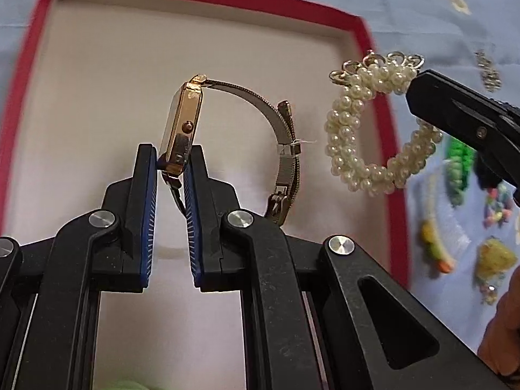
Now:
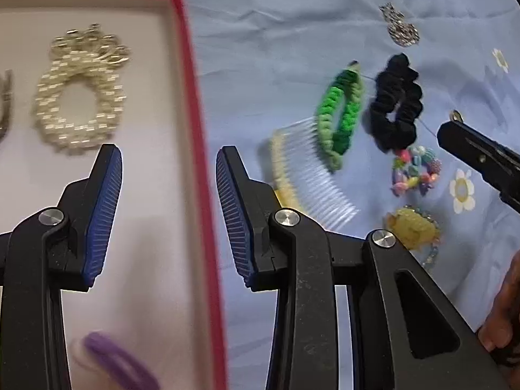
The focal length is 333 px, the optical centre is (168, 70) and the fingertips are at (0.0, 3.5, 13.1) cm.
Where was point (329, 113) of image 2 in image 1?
[458, 155]
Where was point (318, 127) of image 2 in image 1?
[450, 168]
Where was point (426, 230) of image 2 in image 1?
[511, 258]
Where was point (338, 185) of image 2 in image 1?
[458, 219]
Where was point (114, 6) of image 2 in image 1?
[297, 31]
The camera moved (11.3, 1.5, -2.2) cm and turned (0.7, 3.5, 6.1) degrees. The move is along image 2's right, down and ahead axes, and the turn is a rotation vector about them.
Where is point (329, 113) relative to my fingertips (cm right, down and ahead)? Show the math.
In image 1: (458, 155)
Lens distortion: too large to triangulate
Depth by eye ≈ 22.3 cm
Right of the camera ≈ 11.8 cm
Down from the camera ≈ 3.1 cm
Offset = (right, down, depth) - fingertips = (11.8, 3.1, 22.3) - (0.0, 3.5, 13.1) = (11.8, -0.4, 9.2) cm
Would closing now pinch that exact spot? no
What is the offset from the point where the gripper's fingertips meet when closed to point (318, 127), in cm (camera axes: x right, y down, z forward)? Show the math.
In image 1: (450, 168)
Lens distortion: too large to triangulate
Depth by eye ≈ 21.9 cm
Right of the camera ≈ 10.8 cm
Down from the camera ≈ 4.1 cm
Offset = (right, down, depth) - fingertips = (10.8, 4.1, 21.9) - (0.0, 3.5, 13.1) = (10.8, 0.6, 8.8) cm
Would closing now pinch that exact spot? no
